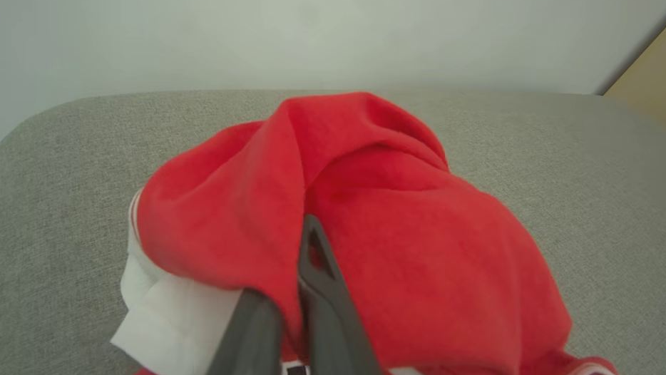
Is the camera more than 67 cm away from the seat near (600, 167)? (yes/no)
no
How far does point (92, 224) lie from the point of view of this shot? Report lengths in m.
0.160 m.
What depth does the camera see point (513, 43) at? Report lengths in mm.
Maybe 555 mm.
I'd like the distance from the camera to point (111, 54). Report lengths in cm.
About 35.8 cm from the camera.
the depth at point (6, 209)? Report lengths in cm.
Roughly 16.9 cm.
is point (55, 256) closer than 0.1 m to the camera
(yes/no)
no
